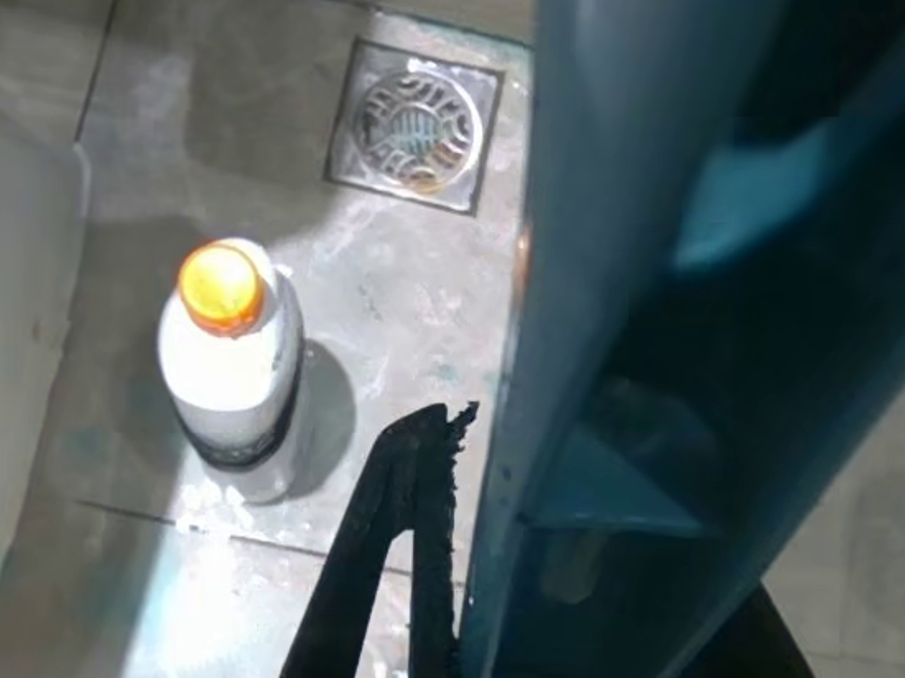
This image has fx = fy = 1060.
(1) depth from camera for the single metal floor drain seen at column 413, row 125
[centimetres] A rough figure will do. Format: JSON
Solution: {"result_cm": 73}
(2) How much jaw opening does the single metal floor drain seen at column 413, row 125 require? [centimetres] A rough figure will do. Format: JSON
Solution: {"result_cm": 10}
